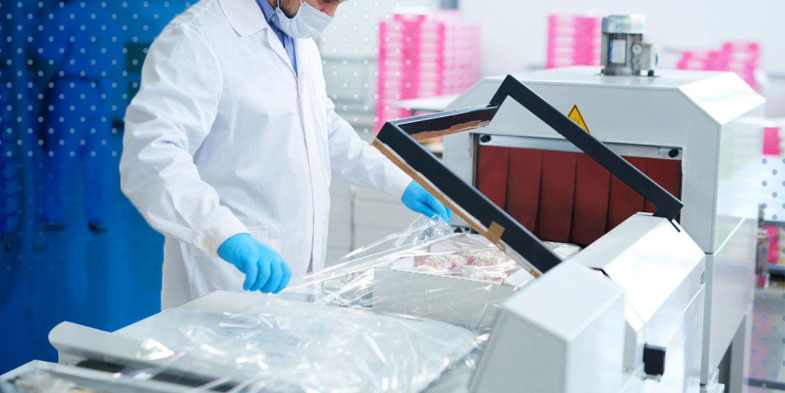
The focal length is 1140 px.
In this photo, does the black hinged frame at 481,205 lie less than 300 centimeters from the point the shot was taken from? Yes
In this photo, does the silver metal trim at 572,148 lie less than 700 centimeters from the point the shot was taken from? Yes
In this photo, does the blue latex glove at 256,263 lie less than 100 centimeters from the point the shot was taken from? No
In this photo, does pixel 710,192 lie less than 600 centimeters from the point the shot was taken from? Yes
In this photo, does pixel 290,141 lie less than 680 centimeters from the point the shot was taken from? Yes
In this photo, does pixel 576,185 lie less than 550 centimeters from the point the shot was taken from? Yes
